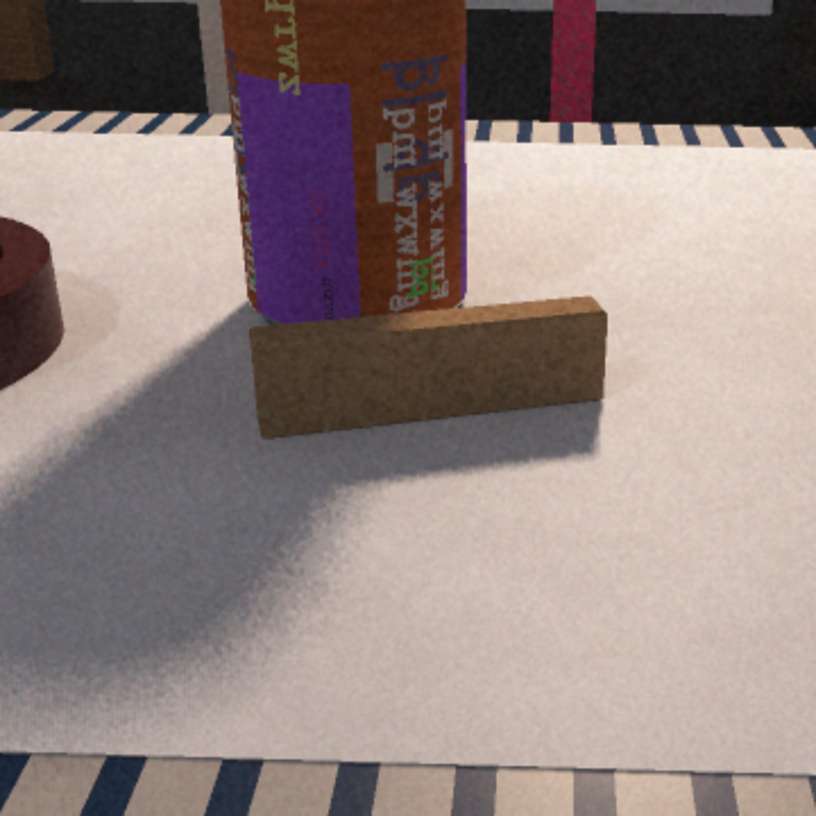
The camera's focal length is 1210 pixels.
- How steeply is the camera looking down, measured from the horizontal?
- 27 degrees
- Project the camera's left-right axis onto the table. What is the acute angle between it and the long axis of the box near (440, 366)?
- 11 degrees
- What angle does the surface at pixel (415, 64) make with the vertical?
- 0 degrees
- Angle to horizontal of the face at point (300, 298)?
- 90 degrees
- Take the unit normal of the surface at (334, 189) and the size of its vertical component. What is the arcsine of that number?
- 0 degrees
